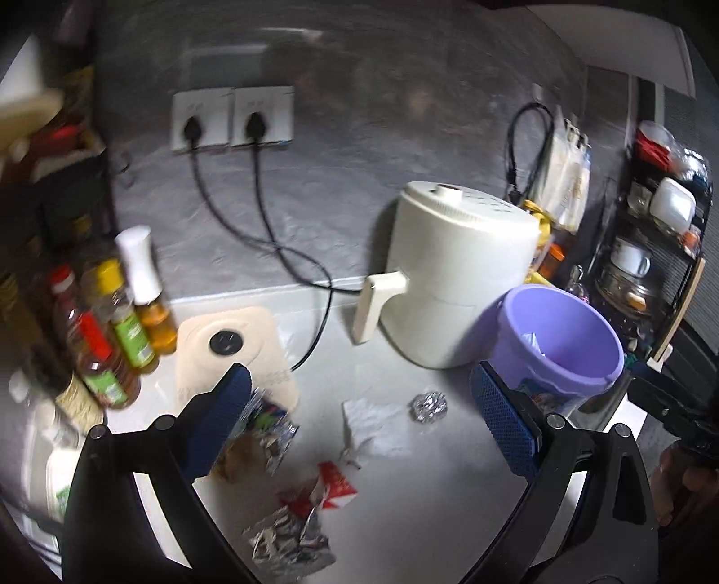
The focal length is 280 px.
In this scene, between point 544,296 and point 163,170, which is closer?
point 163,170

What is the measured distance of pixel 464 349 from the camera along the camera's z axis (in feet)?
1.32

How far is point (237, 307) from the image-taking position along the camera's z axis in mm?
460

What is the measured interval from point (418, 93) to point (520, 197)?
348 mm

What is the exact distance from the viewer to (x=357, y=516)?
0.739 ft

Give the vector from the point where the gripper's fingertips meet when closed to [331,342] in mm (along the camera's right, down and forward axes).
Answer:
(-46, 56, 330)

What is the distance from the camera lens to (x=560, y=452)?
0.05m

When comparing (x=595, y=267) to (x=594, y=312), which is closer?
(x=594, y=312)

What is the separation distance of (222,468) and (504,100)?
2.597ft

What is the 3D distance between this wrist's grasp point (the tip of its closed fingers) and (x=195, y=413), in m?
0.08

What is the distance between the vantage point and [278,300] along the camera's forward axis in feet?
1.61

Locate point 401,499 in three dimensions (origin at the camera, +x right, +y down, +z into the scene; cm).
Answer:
(4.9, 24.1, 24.7)

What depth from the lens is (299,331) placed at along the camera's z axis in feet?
1.54

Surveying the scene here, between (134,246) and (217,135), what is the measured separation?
18.9cm

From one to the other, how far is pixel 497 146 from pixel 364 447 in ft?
2.06

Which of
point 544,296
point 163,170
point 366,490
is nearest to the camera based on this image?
point 366,490

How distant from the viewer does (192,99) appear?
0.853 feet

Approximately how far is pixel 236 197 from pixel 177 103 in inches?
7.09

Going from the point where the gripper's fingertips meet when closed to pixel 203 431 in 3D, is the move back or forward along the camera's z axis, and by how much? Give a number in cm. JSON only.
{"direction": "back", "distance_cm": 6.4}

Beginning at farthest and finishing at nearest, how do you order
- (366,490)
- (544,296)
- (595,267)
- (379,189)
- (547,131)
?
(595,267)
(547,131)
(379,189)
(544,296)
(366,490)

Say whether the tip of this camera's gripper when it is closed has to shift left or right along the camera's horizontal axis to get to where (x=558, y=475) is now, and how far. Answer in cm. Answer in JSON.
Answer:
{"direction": "right", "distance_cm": 4.9}

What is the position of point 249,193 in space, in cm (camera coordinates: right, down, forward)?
(-16.6, -14.6, 38.1)

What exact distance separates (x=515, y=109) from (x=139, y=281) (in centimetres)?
79.5

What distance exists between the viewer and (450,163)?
485 millimetres

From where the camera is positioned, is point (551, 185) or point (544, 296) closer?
point (544, 296)

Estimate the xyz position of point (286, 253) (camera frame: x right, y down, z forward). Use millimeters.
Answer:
(-125, -61, 463)

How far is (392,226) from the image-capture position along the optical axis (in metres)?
0.52
